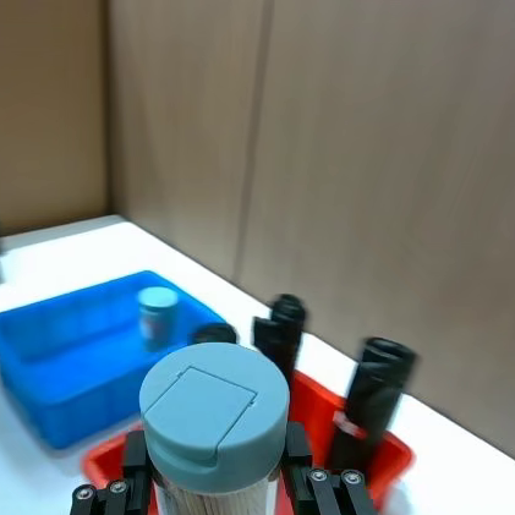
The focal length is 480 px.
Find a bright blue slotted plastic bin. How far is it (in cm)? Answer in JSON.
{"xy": [75, 361], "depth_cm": 60.2}
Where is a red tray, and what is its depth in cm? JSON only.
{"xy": [313, 404], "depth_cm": 48.7}
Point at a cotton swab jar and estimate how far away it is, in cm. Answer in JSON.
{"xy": [213, 398], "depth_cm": 14.2}
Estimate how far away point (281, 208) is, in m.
0.676
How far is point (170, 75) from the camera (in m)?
0.774
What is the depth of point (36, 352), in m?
0.599
